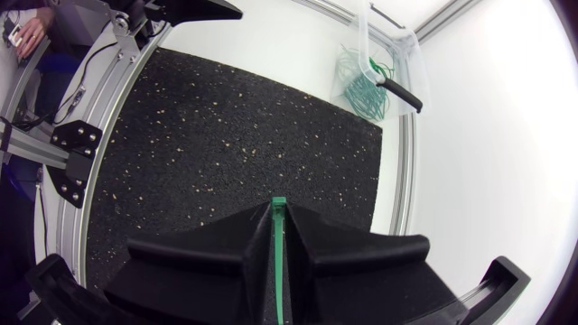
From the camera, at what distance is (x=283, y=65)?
1.487ft

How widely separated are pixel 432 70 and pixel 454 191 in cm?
37.6

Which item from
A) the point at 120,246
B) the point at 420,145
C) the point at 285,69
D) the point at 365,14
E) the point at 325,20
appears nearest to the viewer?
the point at 120,246

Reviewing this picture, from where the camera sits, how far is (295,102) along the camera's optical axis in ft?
1.398

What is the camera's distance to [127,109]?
321mm

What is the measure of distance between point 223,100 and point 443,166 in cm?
53.0

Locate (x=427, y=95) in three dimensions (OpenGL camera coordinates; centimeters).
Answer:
(31.1, 12.1, -34.0)

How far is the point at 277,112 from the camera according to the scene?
1.343 ft

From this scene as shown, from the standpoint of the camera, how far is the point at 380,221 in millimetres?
443

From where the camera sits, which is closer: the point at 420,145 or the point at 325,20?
the point at 420,145

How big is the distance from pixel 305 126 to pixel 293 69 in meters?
0.149

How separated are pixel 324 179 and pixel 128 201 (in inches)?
15.18

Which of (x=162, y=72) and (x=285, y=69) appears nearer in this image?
(x=162, y=72)

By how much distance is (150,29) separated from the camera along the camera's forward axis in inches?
12.21

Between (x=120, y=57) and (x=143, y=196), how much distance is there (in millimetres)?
297

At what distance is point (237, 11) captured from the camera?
17.0 cm

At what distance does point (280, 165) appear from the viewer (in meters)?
0.388

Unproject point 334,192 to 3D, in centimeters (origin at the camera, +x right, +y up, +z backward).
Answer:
(11.2, -8.4, -40.9)

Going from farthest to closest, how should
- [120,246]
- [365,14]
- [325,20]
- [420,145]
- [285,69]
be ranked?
[325,20] → [420,145] → [285,69] → [365,14] → [120,246]

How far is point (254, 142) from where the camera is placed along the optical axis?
383mm

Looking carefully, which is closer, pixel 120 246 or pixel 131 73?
pixel 120 246

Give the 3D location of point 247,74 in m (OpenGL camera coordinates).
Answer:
(-0.068, 0.164, -0.408)

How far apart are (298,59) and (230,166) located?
310mm
